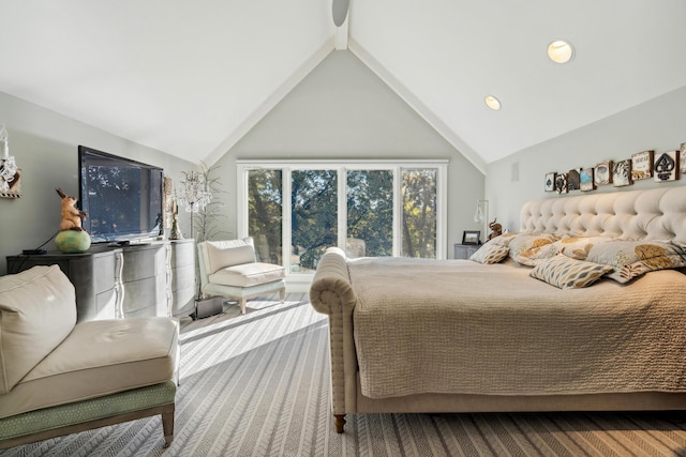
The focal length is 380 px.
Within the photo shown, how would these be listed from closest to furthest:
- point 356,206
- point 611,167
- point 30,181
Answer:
point 30,181 → point 611,167 → point 356,206

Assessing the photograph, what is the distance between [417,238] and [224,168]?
291 cm

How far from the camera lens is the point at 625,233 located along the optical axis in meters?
2.52

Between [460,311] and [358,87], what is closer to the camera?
[460,311]

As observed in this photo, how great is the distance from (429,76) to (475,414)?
3474 millimetres

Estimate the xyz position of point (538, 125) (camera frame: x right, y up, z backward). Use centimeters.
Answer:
(186, 98, -358)

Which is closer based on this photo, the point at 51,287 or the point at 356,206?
the point at 51,287

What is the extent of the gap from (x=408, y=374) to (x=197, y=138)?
3.94 meters

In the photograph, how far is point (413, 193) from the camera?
535 cm

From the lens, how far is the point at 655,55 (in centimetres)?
220

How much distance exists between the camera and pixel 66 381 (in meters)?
1.55

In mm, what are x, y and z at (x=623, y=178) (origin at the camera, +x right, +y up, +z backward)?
(1998, 359, -2678)

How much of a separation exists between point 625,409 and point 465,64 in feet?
9.65

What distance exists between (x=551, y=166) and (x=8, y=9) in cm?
410

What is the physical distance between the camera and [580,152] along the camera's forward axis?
3.21 metres

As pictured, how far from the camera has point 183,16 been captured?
2.75 meters

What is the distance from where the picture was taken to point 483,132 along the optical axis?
175 inches

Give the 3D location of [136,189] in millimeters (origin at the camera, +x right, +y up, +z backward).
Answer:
(-1772, 331, -3227)

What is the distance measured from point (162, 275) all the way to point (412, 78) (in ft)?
11.6

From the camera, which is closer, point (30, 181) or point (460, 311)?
point (460, 311)

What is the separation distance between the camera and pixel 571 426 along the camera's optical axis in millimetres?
1897

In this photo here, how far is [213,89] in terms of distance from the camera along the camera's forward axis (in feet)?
12.8

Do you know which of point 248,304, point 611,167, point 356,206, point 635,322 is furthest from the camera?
point 356,206
